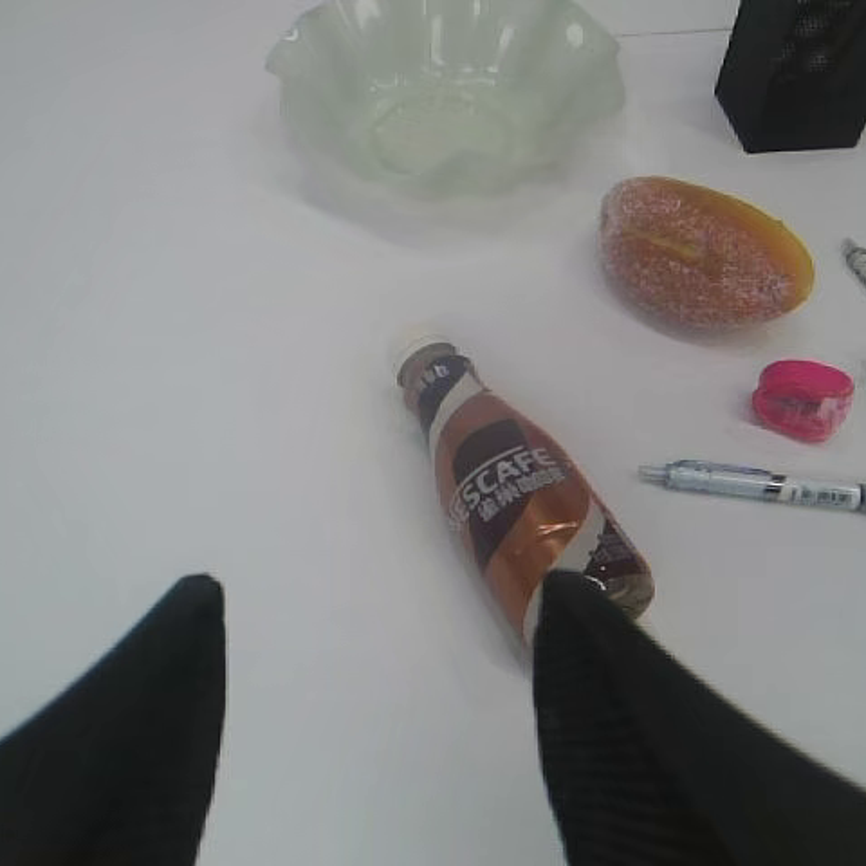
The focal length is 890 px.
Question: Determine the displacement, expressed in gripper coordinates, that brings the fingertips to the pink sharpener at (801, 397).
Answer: right: 20 cm, down: 7 cm, forward: 29 cm

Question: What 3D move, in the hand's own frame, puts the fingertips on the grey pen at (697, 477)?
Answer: right: 15 cm, down: 10 cm, forward: 27 cm

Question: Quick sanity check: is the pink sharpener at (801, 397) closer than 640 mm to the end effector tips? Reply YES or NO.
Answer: YES

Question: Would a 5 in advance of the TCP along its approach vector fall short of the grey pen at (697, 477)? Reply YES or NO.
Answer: YES

